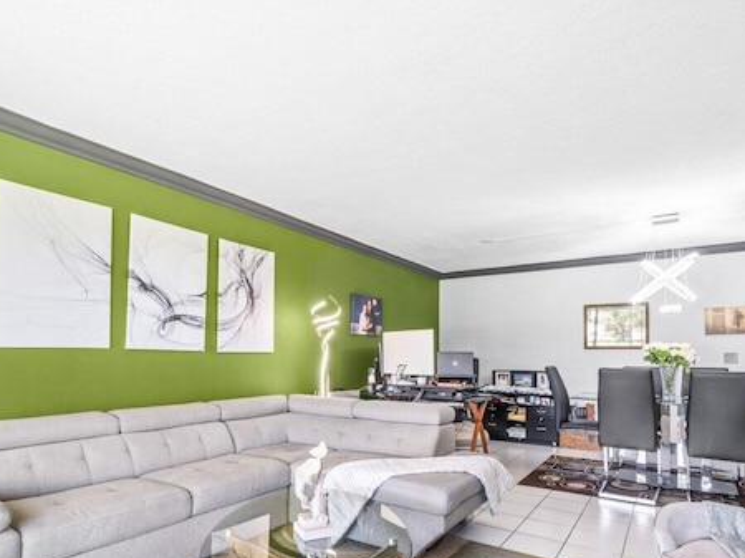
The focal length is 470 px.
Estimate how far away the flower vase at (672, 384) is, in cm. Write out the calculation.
Endpoints: (672, 364), (672, 404)
Real size ≈ 36.5 cm
Size in the image = 404 − 364 = 40 px
Distance from the camera = focal length × real size / size in the image = 470 × 36.5 / 40 = 428.9 cm
